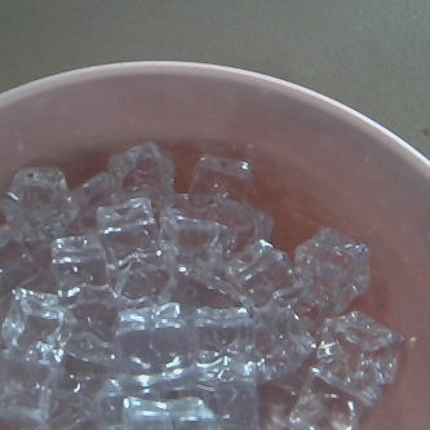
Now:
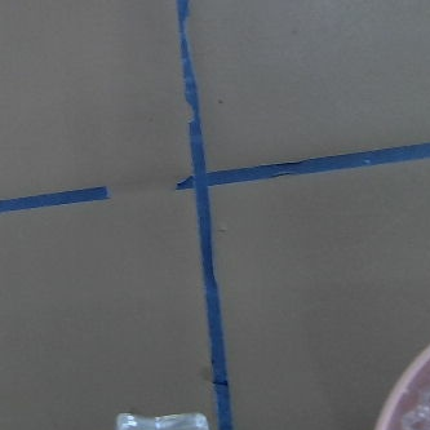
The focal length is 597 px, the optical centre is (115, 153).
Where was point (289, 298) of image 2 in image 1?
out of view
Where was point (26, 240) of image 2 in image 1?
out of view
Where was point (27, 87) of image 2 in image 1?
out of view
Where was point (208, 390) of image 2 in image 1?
out of view
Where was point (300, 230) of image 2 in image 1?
out of view
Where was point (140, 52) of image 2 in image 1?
out of view
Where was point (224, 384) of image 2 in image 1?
out of view
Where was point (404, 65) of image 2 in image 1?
out of view
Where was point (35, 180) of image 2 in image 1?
out of view
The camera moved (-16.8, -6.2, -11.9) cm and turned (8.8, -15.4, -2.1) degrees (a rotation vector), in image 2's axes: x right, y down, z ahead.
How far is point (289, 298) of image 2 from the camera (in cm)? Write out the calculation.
Same point in image 1: out of view, so can't triangulate
Depth ≈ 39.8 cm
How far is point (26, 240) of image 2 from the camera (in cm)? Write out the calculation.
Same point in image 1: out of view, so can't triangulate
Depth ≈ 47.1 cm
